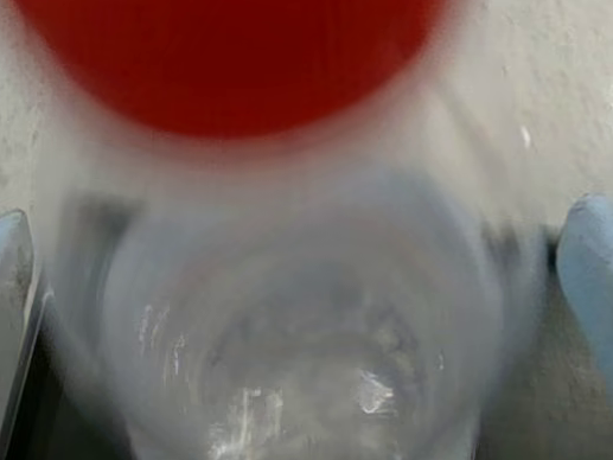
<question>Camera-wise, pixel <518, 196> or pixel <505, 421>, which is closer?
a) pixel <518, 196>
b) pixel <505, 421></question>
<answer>b) pixel <505, 421></answer>
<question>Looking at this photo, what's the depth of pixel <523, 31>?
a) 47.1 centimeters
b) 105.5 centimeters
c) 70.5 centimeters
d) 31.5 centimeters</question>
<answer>d) 31.5 centimeters</answer>
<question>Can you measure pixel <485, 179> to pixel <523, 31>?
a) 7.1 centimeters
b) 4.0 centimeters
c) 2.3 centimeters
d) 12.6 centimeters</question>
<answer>a) 7.1 centimeters</answer>
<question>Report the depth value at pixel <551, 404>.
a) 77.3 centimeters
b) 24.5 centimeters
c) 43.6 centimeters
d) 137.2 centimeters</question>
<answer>b) 24.5 centimeters</answer>
